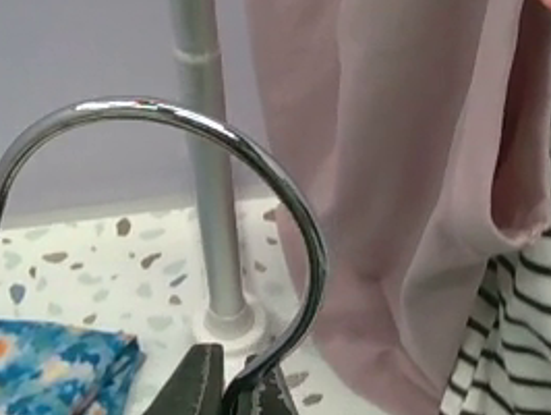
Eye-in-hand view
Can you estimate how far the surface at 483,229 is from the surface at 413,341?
16.2 cm

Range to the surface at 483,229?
31.5 cm

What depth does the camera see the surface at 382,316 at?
58.9 cm

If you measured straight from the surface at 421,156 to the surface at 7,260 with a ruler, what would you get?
41.1 cm

